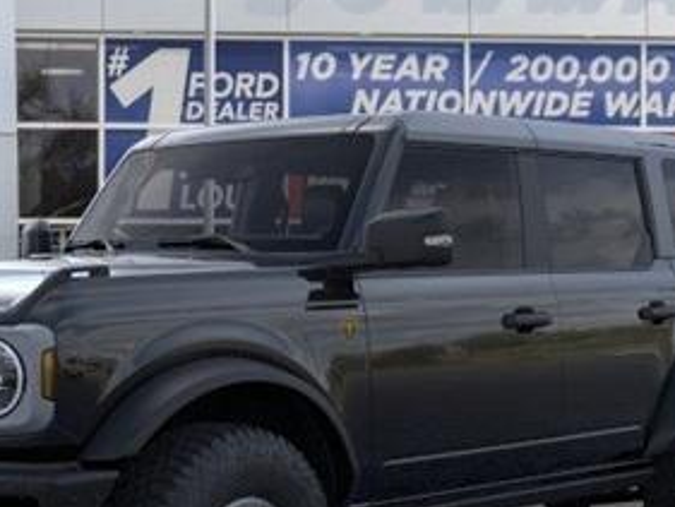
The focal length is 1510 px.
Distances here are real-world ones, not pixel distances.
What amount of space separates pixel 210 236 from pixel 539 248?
141 cm

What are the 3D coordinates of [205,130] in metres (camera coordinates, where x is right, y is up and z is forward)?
(-0.56, 0.52, 6.36)

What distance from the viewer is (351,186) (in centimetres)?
569

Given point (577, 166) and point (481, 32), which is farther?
point (481, 32)

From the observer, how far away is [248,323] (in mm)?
4990

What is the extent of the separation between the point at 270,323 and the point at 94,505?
0.92 metres

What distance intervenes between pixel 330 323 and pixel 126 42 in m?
14.9

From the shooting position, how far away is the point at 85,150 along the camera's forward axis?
64.7 ft

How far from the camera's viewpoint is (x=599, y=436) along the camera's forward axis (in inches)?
251

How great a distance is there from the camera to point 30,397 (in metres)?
4.48

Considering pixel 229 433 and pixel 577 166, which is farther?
pixel 577 166

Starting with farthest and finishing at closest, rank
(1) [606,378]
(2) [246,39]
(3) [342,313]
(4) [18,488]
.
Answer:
(2) [246,39] → (1) [606,378] → (3) [342,313] → (4) [18,488]

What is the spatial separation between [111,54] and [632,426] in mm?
14103

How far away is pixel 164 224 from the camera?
6.06m

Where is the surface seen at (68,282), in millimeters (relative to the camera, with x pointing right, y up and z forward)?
(-825, -88, 4604)

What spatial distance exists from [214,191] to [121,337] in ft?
4.82

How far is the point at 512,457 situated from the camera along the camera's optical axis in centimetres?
599

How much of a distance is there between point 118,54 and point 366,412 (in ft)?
48.9

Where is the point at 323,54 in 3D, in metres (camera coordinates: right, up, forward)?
(-0.19, 2.63, 20.04)

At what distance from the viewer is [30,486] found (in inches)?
174

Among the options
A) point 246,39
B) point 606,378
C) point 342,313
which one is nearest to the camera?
point 342,313

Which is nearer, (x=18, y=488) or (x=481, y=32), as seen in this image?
(x=18, y=488)

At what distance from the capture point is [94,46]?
19615mm
